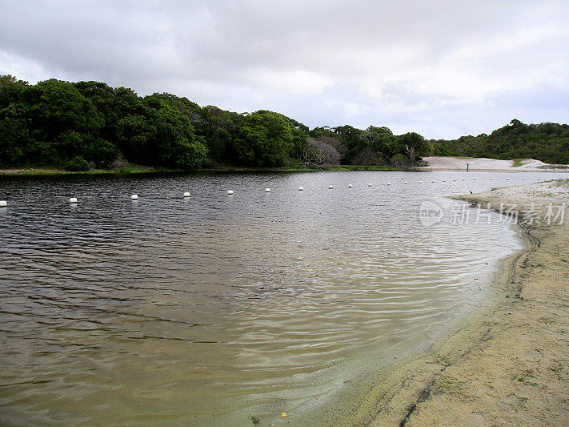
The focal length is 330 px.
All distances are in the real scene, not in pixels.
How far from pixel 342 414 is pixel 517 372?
85.5 inches

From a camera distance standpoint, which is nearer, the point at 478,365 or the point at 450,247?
the point at 478,365

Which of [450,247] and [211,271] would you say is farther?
[450,247]

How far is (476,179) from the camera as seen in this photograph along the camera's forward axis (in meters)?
47.3

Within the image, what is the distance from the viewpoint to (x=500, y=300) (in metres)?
6.09

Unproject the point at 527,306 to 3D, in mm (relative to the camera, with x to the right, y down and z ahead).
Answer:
(4162, 1591, 5673)

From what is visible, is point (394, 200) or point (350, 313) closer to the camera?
point (350, 313)

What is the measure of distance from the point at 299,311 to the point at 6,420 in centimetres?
407

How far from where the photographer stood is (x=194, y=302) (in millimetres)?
6240

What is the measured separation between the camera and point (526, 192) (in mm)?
22134

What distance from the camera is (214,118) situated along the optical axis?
214 ft

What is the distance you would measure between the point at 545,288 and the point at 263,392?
599cm

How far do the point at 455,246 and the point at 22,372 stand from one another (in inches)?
429

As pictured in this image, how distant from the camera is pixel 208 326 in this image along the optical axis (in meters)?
5.32

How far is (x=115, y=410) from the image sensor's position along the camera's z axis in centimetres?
339

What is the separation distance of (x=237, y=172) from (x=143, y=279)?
52.1m

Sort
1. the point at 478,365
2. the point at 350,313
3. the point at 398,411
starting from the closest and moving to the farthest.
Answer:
1. the point at 398,411
2. the point at 478,365
3. the point at 350,313

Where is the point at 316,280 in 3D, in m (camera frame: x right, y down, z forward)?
(0.72, 1.53, 7.43)

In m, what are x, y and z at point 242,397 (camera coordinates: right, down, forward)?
(-0.47, 2.04, 3.59)

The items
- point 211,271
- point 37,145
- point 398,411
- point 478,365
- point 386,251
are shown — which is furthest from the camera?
point 37,145

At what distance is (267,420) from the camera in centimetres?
326

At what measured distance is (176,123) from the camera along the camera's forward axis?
2172 inches

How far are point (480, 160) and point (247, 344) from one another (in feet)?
293
